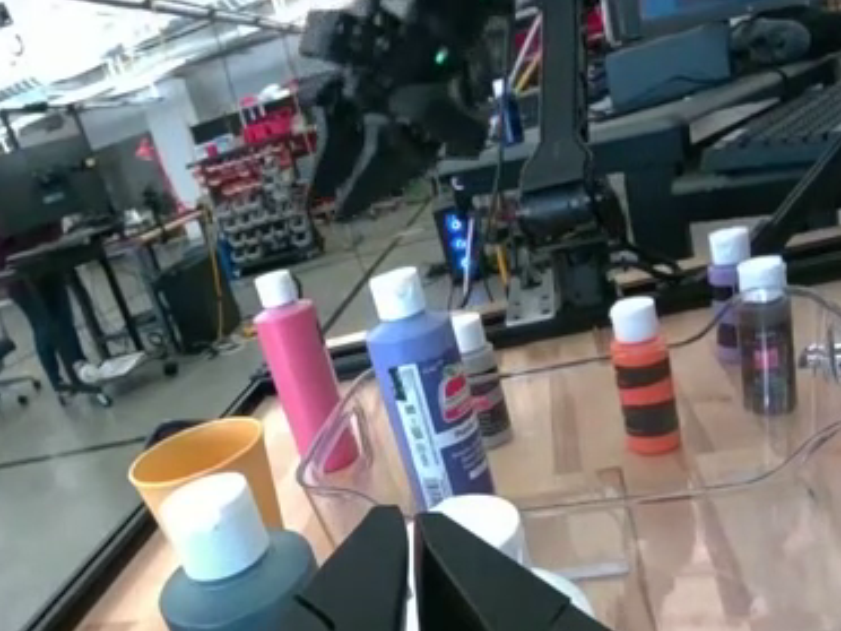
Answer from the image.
If I want the fingers aimed exactly at the grey bottle at column 227, row 591, how do I shift them without going forward?
Answer:
Go 45mm left and 73mm down.
How far does the hand have to reach forward to get level with the grey bottle at column 227, row 591?
Answer:
It's 95mm.
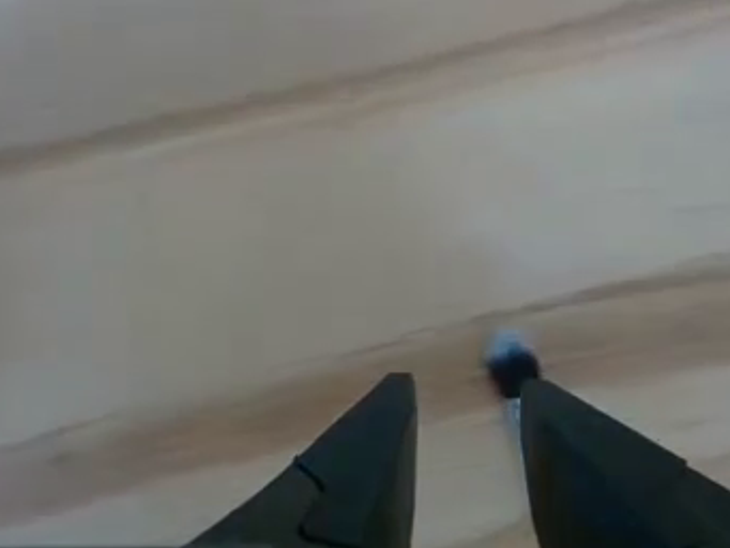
How far does the hand have to reach forward to get level with the thin paintbrush at column 512, row 358?
Answer:
It's 39mm.
